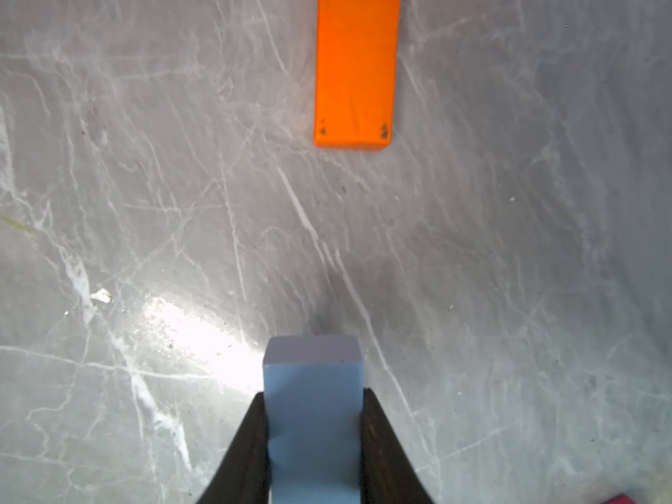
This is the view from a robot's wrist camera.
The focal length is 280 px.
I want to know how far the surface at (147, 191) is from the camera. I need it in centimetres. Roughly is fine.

~11 cm

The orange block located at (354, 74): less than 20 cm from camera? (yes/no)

Yes

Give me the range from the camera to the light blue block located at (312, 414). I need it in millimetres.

~83 mm

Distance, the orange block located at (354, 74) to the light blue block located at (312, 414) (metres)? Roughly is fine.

~0.11 m

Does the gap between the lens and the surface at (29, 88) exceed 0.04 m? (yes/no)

Yes

